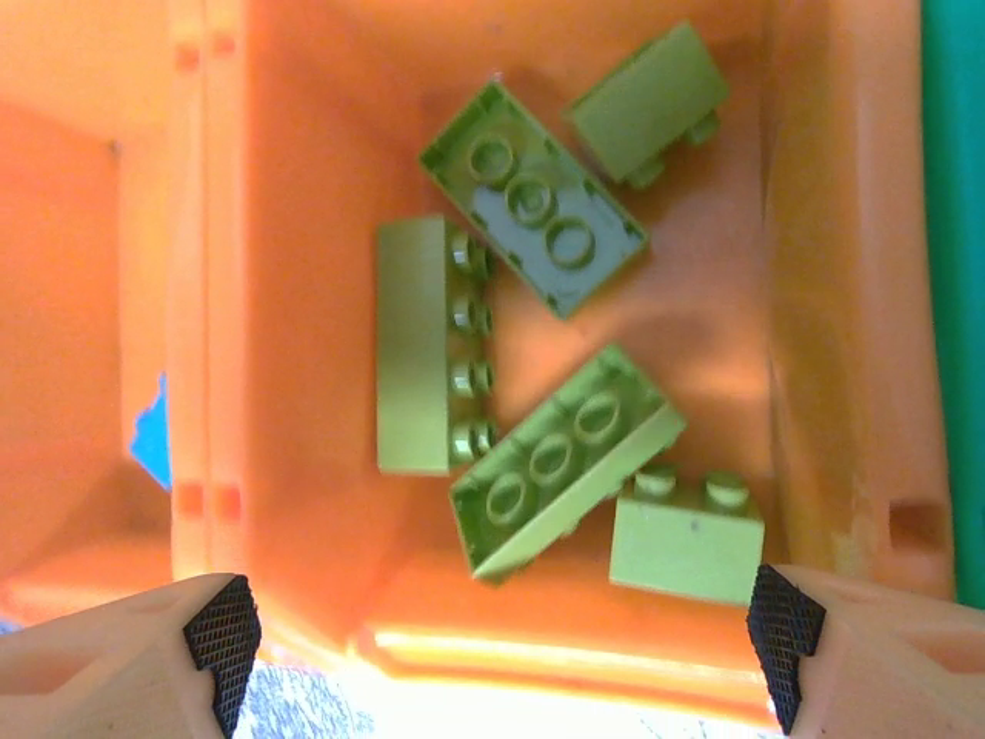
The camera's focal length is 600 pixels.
Distance check: which is farther from the gripper's fingertips, the lime green brick at 688,542 or the lime green lego at 545,214?
=> The lime green lego.
What sideways direction in this view does the orange bin at 200,247 need to be moved for it to be in line with the gripper?
=> Right.
If the robot picked up the orange bin at 200,247 and carried it over to the lime green brick at 688,542, would it move up or down in the image?
=> Down.
